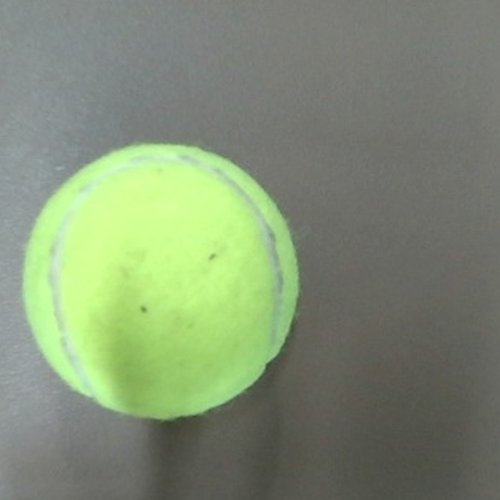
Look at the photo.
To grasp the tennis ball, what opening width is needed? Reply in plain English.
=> I'd put it at 65 mm.
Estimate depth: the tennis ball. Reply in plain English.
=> Its depth is about 129 mm.
